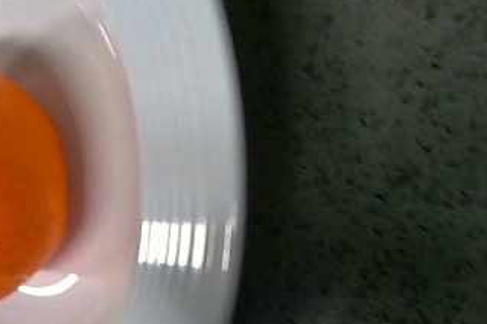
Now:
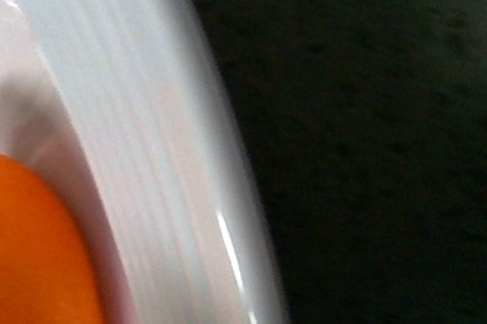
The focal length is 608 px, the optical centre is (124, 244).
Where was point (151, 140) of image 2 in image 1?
[175, 17]
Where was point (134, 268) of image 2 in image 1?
[145, 99]
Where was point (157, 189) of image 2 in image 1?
[173, 45]
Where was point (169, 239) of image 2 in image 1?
[173, 73]
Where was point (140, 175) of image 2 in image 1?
[164, 38]
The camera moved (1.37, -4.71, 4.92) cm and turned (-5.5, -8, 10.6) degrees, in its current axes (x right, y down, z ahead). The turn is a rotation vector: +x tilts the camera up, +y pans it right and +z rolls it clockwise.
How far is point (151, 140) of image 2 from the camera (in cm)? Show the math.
In image 1: (175, 17)
Lens distortion: small
Corrected for the turn = (175, 17) rotated by (5.5, 8, -10.6) degrees = (214, -71)
Shift in y = -71 - 140 = -211 px
Pixels from centre = -71 - 244 = -315 px
Depth = (focal length × move down - pixels from centre × move ahead) / shift = (608 × (-4.71) - (-315) × 4.92) / (-211) = (-2863.68 - (-1549.8)) / (-211) = -1313.88 / (-211) = 6.2 cm
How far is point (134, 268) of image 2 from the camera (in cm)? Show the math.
In image 1: (145, 99)
Lens distortion: small
Corrected for the turn = (145, 99) rotated by (5.5, 8, -10.6) degrees = (198, 24)
Shift in y = 24 - 268 = -244 px
Pixels from centre = 24 - 244 = -220 px
Depth = (focal length × move down - pixels from centre × move ahead) / shift = (608 × (-4.71) - (-220) × 4.92) / (-244) = (-2863.68 - (-1082.4)) / (-244) = -1781.28 / (-244) = 7.3 cm
